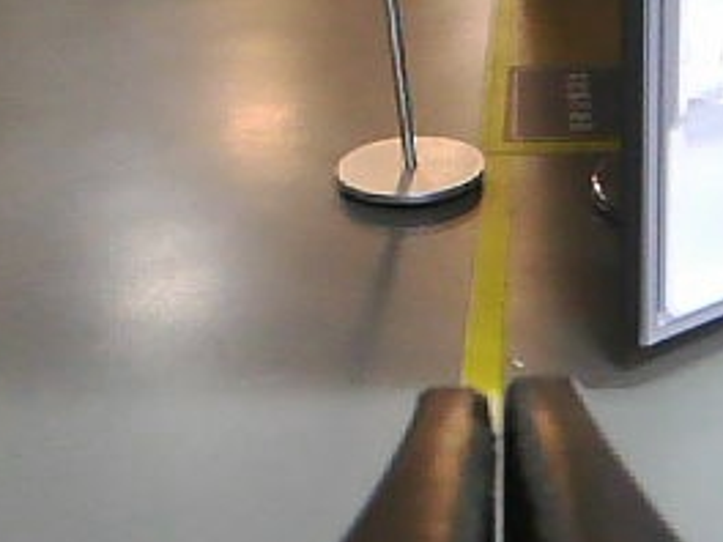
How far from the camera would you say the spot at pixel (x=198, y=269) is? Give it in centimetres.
In this image, the depth of the spot at pixel (x=198, y=269) is roughly 222.0 centimetres.

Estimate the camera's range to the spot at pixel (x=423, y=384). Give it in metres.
From the lens, the spot at pixel (x=423, y=384) is about 1.850 metres away.

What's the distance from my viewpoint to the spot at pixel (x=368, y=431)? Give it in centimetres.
The distance from the camera to the spot at pixel (x=368, y=431) is 176.5 centimetres.

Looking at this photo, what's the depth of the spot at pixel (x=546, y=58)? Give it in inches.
The spot at pixel (x=546, y=58) is at a depth of 116.7 inches.

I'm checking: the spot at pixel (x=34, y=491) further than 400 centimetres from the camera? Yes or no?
No

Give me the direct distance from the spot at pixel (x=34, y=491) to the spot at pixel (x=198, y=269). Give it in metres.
From the spot at pixel (x=34, y=491) to the spot at pixel (x=198, y=269) it is 0.568 metres.

